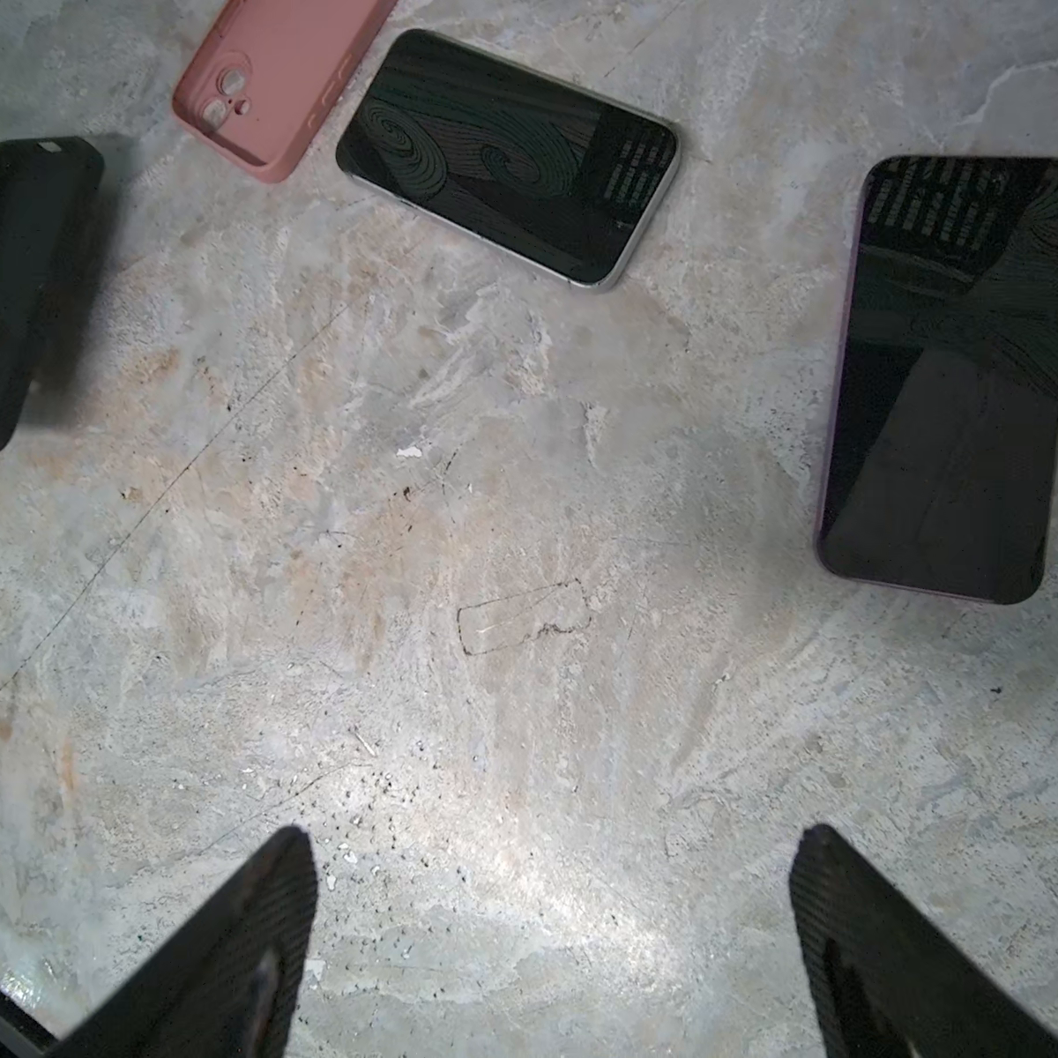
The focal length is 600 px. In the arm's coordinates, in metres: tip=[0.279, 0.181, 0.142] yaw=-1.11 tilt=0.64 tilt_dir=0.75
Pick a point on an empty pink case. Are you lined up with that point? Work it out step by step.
Empty pink case: pixel (275, 82)
Going straight down, the gripper lands at: (617, 715)
Gap right in the image ≈ -0.161 m
Gap up in the image ≈ 0.275 m
Image right, in the arm's axes = (cos(yaw), sin(yaw)) = (cos(-1.11), sin(-1.11)) = (0.445, -0.896)
Image up, in the arm's axes = (-sin(yaw), cos(yaw)) = (0.896, 0.445)
Move = gap right × image right + gap up × image up = -0.161 × (0.445, -0.896) + 0.275 × (0.896, 0.445) = (0.175, 0.267) m
Goal = tip + move = (0.279, 0.181) + (0.175, 0.267) = (0.454, 0.448) m
Distance to move = √(0.175² + 0.267²) = 0.319 m
Lined up (within 0.02 m)? 0.319 ≥ 0.02, so no
